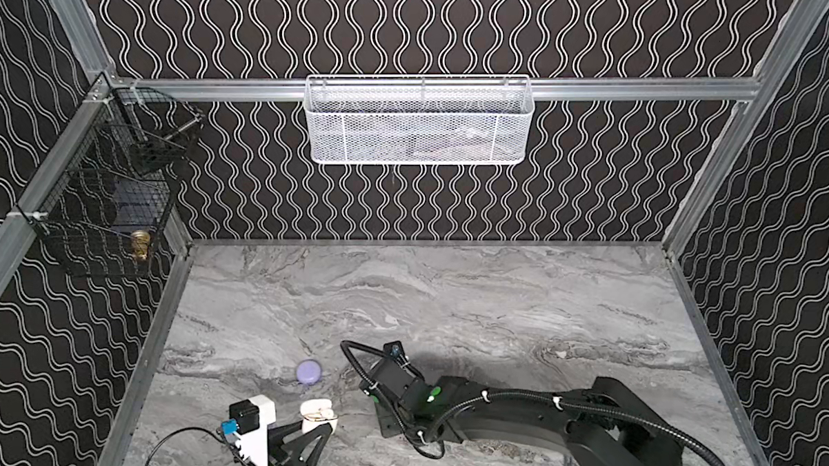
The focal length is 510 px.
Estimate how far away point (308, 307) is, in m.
1.114
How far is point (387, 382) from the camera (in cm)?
71.4
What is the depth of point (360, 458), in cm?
90.5
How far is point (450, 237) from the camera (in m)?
1.262
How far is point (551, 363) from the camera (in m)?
1.027
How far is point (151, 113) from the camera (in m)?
1.000
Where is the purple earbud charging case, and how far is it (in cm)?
(309, 372), 100.4 cm
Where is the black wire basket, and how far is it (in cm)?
(107, 206), 95.6 cm
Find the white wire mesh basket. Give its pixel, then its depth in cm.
(359, 120), 103.9 cm
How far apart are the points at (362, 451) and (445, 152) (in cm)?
55.2
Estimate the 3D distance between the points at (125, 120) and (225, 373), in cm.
51.3
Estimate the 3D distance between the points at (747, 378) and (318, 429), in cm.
83.8
